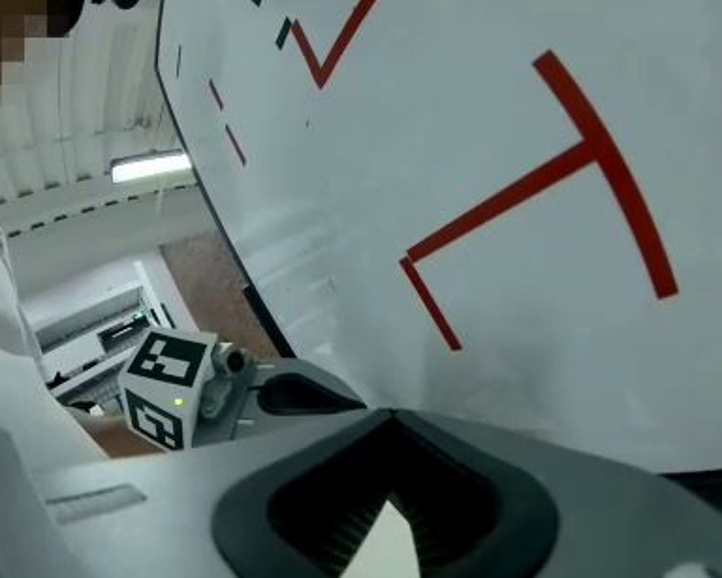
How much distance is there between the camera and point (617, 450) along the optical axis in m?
0.134

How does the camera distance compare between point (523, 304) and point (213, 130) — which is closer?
point (523, 304)

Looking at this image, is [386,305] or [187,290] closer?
[386,305]

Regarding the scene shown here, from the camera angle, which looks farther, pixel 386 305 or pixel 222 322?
pixel 222 322

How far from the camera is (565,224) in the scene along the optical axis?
0.369 ft

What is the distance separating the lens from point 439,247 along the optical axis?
0.574 feet

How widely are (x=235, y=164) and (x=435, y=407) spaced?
377mm

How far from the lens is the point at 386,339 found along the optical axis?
0.268 metres

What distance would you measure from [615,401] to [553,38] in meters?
0.196

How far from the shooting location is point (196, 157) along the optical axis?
464 mm

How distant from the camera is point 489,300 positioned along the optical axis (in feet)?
0.539

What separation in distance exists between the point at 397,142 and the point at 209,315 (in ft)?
19.984

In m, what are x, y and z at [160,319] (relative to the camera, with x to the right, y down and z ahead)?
(-1.468, 0.236, 1.903)

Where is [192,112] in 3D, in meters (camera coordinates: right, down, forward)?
(-0.293, -0.289, 0.399)

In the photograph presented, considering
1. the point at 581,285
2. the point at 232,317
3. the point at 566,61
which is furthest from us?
the point at 232,317

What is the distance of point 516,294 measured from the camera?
0.489 feet

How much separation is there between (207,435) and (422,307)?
192 millimetres

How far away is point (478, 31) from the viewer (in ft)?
0.315

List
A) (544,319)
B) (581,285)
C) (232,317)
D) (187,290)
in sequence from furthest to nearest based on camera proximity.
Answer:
1. (187,290)
2. (232,317)
3. (544,319)
4. (581,285)

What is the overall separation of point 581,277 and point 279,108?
27.1 cm

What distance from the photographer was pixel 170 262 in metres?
5.684

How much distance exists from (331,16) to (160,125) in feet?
8.769

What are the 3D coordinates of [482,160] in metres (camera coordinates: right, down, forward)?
(0.062, -0.066, 0.129)
